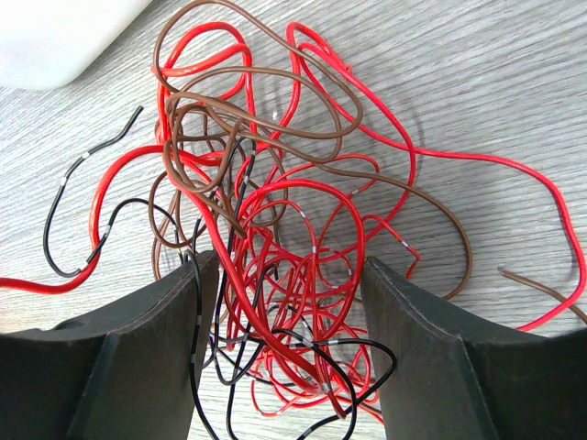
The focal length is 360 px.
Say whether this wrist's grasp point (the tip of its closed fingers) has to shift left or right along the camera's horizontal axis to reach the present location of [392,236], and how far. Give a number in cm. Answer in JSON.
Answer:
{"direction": "right", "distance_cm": 4.2}

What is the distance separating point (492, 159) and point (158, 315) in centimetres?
11.7

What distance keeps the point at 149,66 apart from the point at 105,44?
1.00 inches

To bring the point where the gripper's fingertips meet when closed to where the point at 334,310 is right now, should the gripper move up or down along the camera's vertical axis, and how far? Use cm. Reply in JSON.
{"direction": "down", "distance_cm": 2.2}

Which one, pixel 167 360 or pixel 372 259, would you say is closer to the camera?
pixel 167 360

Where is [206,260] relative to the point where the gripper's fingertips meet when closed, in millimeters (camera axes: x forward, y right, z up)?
(-15, -30, 3)

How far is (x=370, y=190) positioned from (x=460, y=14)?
2.73 inches

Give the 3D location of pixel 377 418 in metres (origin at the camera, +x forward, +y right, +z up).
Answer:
(0.157, 0.036, -0.087)

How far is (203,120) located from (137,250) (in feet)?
0.31

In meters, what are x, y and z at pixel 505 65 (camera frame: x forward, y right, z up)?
(0.119, 0.071, 0.052)

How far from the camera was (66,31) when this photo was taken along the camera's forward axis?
0.17 meters

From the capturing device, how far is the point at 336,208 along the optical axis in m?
0.15

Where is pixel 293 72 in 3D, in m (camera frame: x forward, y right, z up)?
(0.145, 0.000, 0.059)

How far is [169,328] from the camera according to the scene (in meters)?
0.09

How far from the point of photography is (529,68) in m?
0.12

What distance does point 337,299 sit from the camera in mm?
158

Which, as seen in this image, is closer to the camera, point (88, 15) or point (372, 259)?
point (372, 259)

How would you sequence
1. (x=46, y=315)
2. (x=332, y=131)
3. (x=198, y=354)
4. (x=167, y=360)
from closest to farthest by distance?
(x=167, y=360), (x=198, y=354), (x=332, y=131), (x=46, y=315)

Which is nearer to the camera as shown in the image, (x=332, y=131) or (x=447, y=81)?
(x=447, y=81)

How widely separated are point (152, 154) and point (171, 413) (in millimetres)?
148

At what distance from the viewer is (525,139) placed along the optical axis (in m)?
0.12

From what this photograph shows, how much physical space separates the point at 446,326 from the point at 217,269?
0.325ft

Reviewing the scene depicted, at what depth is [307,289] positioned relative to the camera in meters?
0.15

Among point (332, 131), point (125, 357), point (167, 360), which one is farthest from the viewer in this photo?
point (332, 131)

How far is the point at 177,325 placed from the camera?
0.10 m

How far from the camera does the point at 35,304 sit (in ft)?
0.95

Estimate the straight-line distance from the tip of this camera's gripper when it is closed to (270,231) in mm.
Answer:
22
